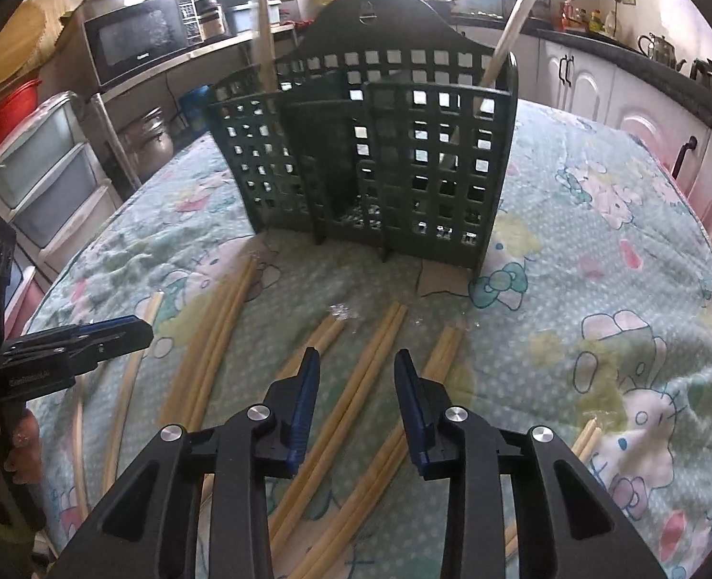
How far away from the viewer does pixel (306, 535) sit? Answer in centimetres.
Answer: 9 centimetres
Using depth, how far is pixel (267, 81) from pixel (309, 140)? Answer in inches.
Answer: 4 inches
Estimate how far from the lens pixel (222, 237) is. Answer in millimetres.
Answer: 221 millimetres
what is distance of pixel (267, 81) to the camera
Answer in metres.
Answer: 0.17 metres
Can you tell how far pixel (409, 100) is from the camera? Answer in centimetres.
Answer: 10 centimetres
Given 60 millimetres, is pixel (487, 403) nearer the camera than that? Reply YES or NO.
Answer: NO
